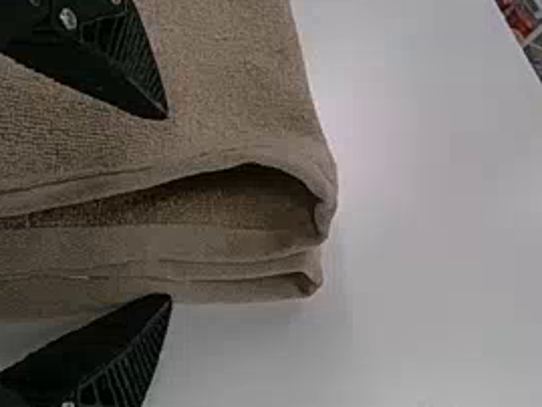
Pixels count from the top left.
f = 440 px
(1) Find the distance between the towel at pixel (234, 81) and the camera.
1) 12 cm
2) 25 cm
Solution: 2) 25 cm
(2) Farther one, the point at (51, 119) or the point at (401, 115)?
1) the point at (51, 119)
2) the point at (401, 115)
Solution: 2) the point at (401, 115)
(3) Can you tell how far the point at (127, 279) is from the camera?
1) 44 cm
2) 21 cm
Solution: 2) 21 cm
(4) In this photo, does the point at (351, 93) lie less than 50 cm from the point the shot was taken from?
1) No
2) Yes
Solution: 2) Yes
